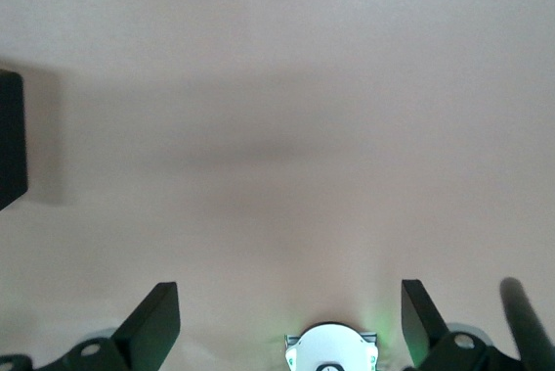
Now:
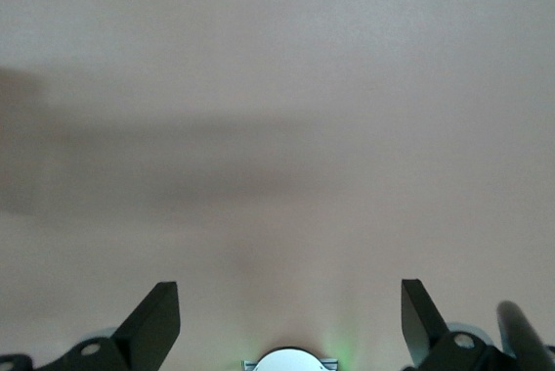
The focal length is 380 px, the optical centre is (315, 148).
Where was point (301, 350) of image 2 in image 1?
[341, 325]
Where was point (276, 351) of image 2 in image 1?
[317, 326]
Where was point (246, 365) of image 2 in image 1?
[289, 339]
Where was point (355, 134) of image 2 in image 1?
[393, 117]
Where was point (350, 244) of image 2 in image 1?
[388, 224]
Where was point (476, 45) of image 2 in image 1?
[520, 22]
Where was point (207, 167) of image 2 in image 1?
[246, 154]
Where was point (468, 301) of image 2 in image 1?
[504, 277]
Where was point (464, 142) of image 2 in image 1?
[505, 122]
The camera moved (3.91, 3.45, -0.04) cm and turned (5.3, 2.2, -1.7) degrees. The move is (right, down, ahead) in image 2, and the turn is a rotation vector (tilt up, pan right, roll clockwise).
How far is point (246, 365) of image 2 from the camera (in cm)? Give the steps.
Same point in image 1: (289, 339)
Lens distortion: small
With the camera's turn undone = (289, 339) rotated by (-5.3, -2.2, 1.7) degrees = (266, 385)
Parallax in x = 266 - 246 = 20 px
Pixels from centre = 266 - 315 = -49 px
Depth = (focal length * move right - pixels from centre * move ahead) / parallax = (380 * 3.91 - (-49) * (-0.04)) / 20 = (1485.8 - 1.96) / 20 = 1483.84 / 20 = 74.2 cm
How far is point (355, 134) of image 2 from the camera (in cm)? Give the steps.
Same point in image 1: (393, 117)
Lens distortion: small
With the camera's turn undone = (393, 117) rotated by (-5.3, -2.2, 1.7) degrees = (378, 154)
Parallax in x = 378 - 355 = 23 px
Pixels from centre = 378 - 315 = 63 px
Depth = (focal length * move right - pixels from centre * move ahead) / parallax = (380 * 3.91 - 63 * (-0.04)) / 23 = (1485.8 - (-2.52)) / 23 = 1488.32 / 23 = 64.7 cm
